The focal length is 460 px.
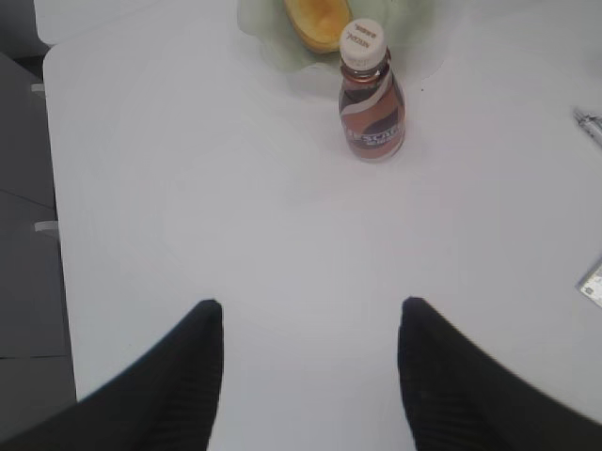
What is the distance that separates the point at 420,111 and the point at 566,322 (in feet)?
0.766

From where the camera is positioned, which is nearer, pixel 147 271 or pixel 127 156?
pixel 147 271

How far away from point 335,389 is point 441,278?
139 millimetres

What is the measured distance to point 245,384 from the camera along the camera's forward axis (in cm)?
43.5

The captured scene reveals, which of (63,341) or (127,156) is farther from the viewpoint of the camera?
(63,341)

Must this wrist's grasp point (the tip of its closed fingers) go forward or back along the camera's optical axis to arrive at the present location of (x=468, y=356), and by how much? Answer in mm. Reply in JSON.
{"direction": "back", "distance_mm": 32}

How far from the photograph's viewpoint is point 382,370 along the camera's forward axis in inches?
16.22

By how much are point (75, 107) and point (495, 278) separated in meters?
0.509

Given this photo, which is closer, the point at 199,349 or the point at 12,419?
the point at 199,349

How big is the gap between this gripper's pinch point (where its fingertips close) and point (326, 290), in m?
0.325

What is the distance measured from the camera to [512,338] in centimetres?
39.7

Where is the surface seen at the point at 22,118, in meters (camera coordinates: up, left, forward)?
(0.253, 0.779, 1.301)

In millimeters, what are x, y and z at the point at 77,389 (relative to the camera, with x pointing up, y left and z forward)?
(-182, 227, 473)

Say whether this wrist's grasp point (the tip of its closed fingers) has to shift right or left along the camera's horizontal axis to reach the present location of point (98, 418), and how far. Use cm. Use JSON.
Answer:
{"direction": "left", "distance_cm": 3.2}

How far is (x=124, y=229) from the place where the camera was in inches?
20.02

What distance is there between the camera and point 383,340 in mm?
419

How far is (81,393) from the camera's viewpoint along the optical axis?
47.1 centimetres

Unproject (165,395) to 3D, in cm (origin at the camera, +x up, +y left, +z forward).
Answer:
(-3.1, 2.3, 7.7)

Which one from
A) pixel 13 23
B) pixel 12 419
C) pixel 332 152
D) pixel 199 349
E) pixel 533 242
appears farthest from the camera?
pixel 13 23

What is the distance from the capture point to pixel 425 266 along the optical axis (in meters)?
0.428

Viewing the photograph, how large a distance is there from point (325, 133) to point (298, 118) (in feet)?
0.118

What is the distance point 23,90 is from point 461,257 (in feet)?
4.494

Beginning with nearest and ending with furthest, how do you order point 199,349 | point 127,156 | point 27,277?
point 199,349
point 127,156
point 27,277

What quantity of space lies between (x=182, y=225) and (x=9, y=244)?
0.881 meters

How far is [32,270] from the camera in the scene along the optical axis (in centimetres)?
120.1

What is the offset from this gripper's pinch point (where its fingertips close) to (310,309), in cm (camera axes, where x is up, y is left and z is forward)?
(-6.4, -0.6, 32.0)

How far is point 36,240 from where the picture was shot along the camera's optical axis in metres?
1.243
